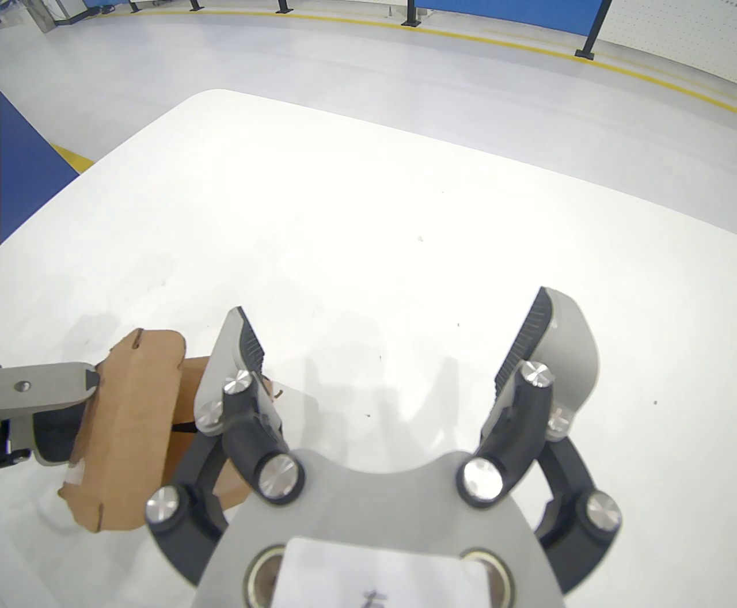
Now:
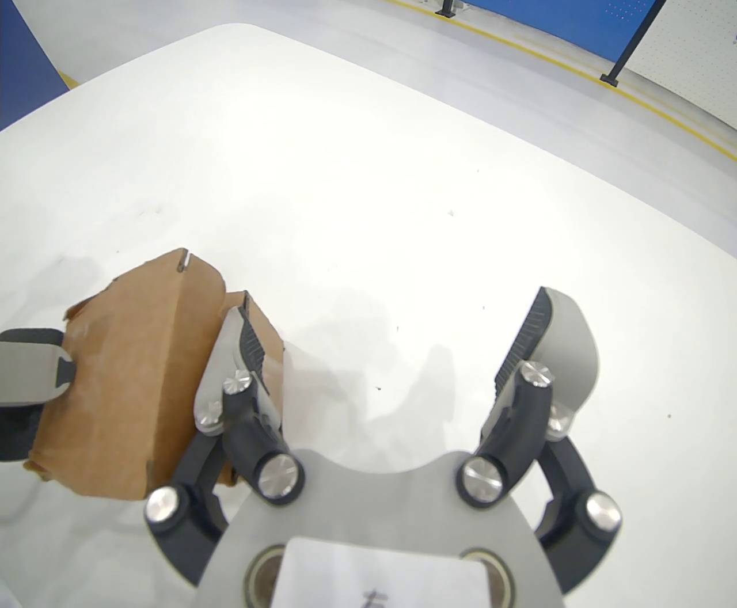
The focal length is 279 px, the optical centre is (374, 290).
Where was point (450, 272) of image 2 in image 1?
[432, 287]
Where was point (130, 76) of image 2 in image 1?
[128, 155]
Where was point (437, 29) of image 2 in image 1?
[406, 40]
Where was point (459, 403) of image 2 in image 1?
[453, 407]
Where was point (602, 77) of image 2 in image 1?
[577, 53]
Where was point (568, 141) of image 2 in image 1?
[553, 122]
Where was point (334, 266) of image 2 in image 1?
[327, 299]
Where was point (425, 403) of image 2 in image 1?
[423, 411]
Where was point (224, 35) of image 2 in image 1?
[205, 101]
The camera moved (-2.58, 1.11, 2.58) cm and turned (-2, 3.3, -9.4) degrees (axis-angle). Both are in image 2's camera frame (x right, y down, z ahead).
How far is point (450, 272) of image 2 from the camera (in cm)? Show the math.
Same point in image 1: (432, 287)
Lens distortion: small
Without the rotation = (432, 287) rotated by (2, -3.3, 9.4) degrees = (416, 285)
Parallax in x = 416 − 450 = -34 px
Pixels from centre = 416 − 374 = 42 px
Depth = (focal length × move right − pixels from centre × move ahead) / parallax = (279 × (-2.58) − 42 × 2.58) / (-34) = (-719.82 − 108.36) / (-34) = -828.18 / (-34) = 24.4 cm
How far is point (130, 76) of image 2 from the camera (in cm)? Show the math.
Same point in image 1: (128, 155)
Lens distortion: too large to triangulate
Estimated depth ≈ 34.9 cm
